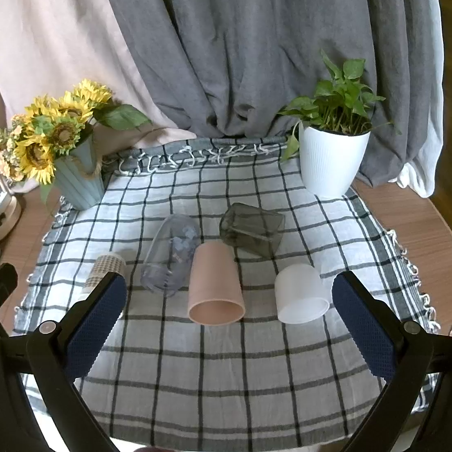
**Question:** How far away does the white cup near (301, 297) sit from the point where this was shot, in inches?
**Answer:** It's 11.0 inches away.

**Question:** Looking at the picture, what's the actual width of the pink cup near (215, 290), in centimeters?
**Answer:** My estimate is 6.6 centimeters.

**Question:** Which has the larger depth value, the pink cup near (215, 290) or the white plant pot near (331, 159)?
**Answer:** I'd go with the white plant pot.

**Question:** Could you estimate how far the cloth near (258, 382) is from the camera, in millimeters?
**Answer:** 257 millimeters.

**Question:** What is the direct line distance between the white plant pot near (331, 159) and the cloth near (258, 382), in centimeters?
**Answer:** Straight line: 37.6 centimeters.

